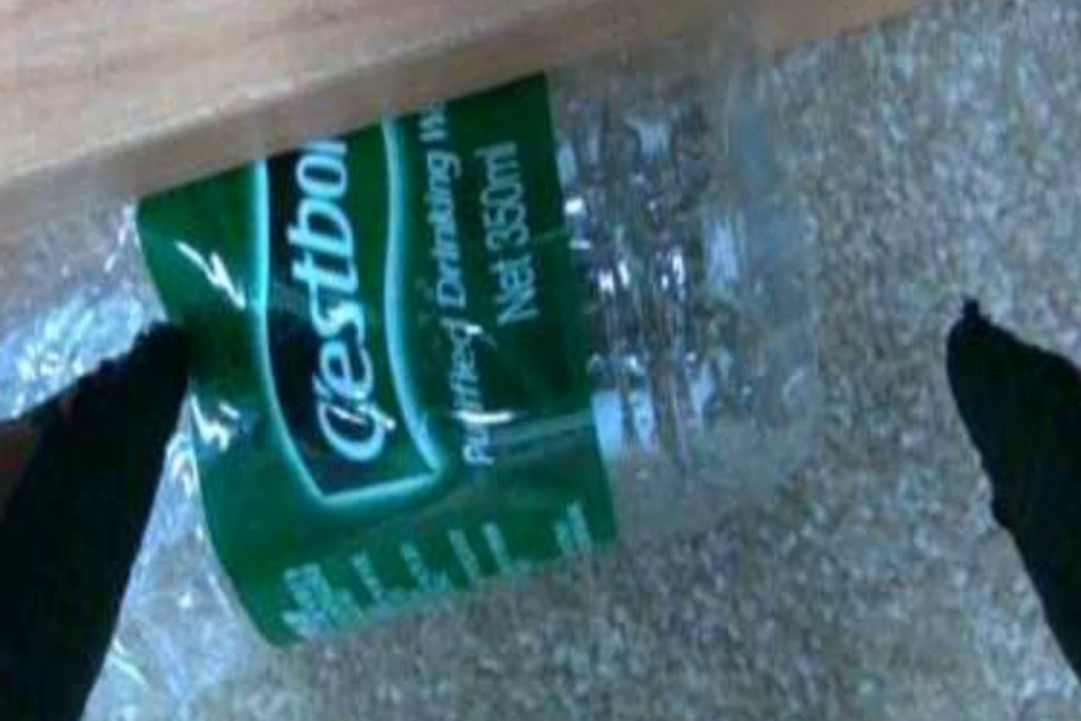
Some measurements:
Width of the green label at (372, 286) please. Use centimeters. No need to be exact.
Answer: 5
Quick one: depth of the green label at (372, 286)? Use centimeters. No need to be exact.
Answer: 12
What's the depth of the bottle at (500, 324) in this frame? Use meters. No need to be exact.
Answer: 0.11
